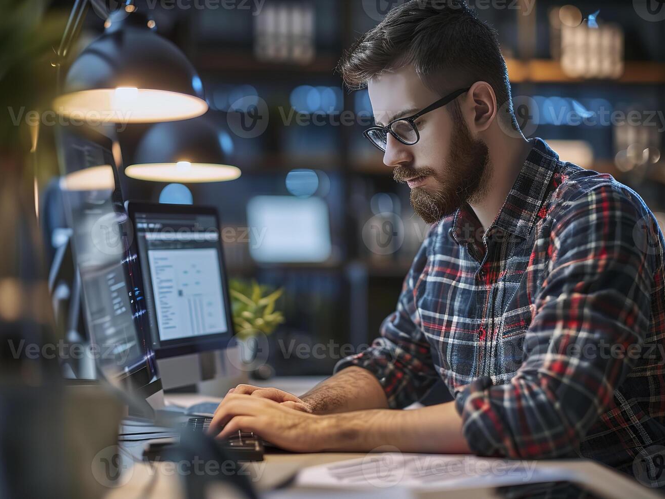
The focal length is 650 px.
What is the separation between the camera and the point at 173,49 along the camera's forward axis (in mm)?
1396

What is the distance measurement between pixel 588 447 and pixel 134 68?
3.59ft

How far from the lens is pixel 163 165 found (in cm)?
172

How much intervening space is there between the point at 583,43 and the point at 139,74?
8.44 ft

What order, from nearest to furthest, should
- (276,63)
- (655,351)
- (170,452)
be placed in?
1. (170,452)
2. (655,351)
3. (276,63)

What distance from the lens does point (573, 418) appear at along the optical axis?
829 mm

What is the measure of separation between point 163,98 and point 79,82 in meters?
0.22

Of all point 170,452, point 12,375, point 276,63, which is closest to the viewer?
point 12,375

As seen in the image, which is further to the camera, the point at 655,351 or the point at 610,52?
the point at 610,52

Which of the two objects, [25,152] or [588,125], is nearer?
[25,152]

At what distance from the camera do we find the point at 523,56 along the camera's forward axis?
3148 millimetres

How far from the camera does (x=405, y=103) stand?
1.18 meters

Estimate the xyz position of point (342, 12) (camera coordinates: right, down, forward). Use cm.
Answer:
(5, -116, 318)

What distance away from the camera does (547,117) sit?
3.27 m

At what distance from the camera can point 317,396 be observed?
3.85ft

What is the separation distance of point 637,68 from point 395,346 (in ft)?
8.55

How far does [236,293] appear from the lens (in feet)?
5.38

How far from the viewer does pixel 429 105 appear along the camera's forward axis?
117 cm

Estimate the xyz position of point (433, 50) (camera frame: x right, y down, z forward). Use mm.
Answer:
(184, -360, 1168)

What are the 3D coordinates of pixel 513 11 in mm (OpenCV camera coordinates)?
(898, -1177, 3185)

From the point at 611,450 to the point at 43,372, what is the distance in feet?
2.79

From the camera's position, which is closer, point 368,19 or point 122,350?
point 122,350

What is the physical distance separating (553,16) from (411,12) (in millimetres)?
2293
